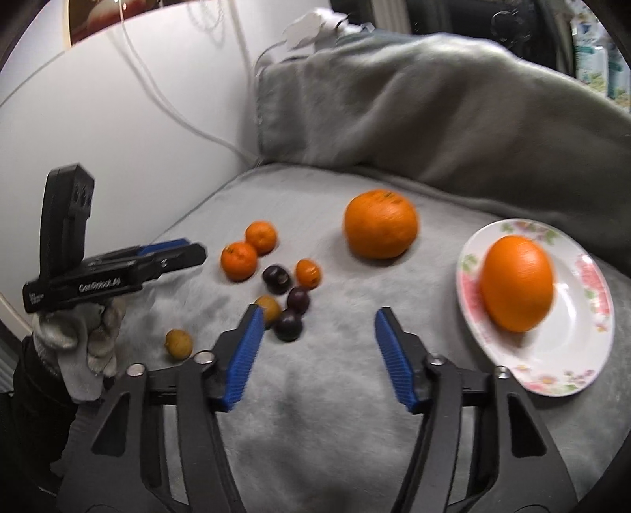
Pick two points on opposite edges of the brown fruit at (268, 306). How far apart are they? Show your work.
True span ≈ 2.4 cm
Edge pixels: (263, 295), (275, 321)
Span in the image = √((275 − 263)² + (321 − 295)²) = 29 px
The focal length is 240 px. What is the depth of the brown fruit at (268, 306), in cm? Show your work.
Depth = focal length × true span ÷ span in the image = 240 × 2.4 ÷ 29 = 19.9 cm
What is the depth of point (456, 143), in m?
0.236
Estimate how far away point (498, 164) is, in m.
0.209
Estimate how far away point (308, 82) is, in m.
0.307
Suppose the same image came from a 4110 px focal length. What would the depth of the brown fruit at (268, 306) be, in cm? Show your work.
Depth = focal length × true span ÷ span in the image = 4110 × 2.4 ÷ 29 = 340.1 cm
